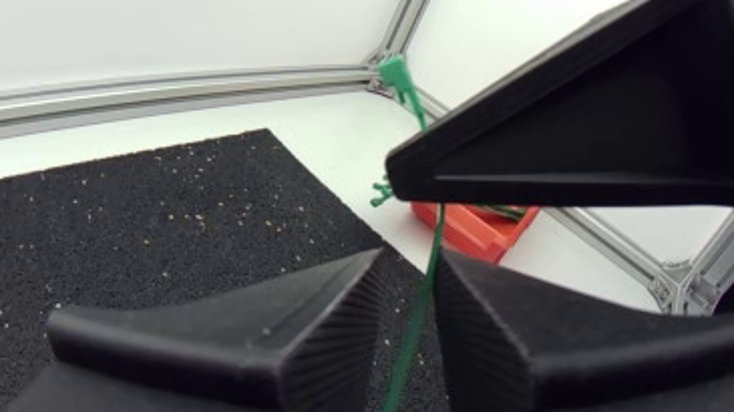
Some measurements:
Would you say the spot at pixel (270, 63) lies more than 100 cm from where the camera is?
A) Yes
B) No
B) No
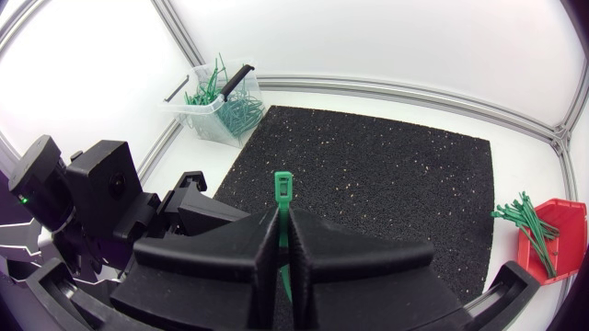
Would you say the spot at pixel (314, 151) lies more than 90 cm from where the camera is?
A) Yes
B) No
B) No
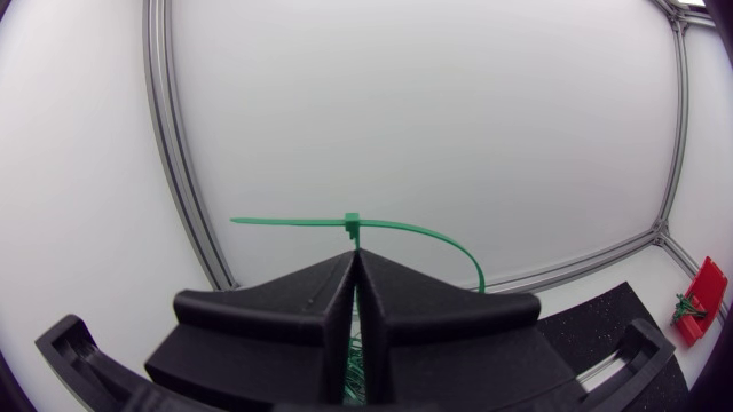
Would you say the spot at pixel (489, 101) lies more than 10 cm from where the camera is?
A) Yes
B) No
A) Yes
